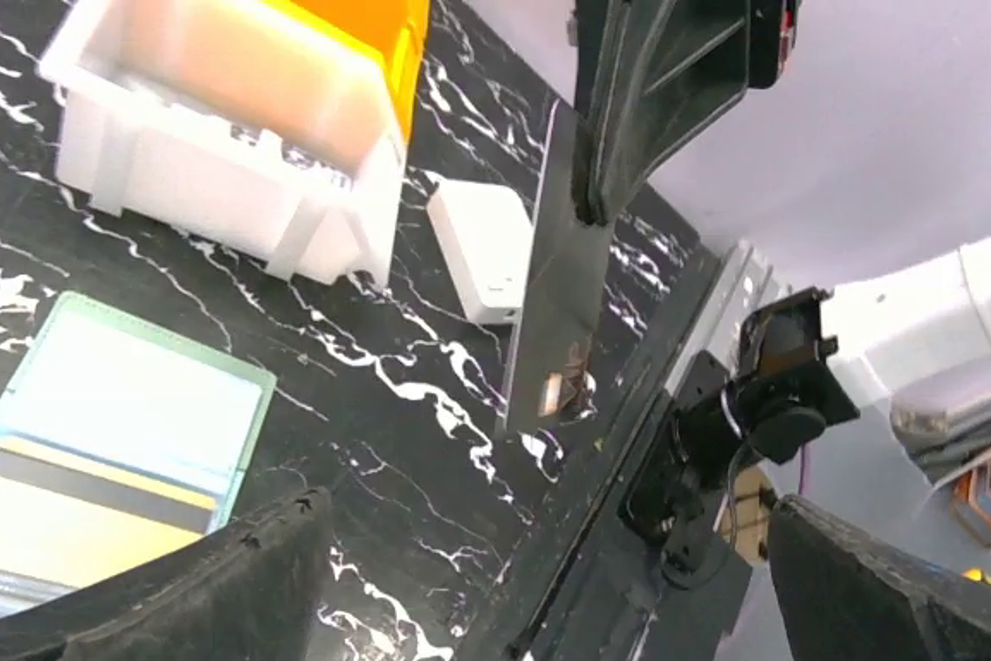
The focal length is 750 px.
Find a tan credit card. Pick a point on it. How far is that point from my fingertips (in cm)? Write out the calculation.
Where the fingertips would meet: pixel (546, 508), depth ≈ 14.9 cm
Tan credit card: pixel (64, 519), depth ≈ 29.8 cm
Ahead = object depth − fingertip depth = 29.8 − 14.9 = 14.9 cm
Right of the fingertips ≈ -19.8 cm
Down from the fingertips ≈ 2.3 cm
Total distance = √(ahead² + right² + down²) = √(14.9² + (-19.8)² + 2.3²) = 24.9 cm
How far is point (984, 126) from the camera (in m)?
0.603
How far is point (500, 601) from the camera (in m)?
0.420
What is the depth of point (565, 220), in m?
0.213
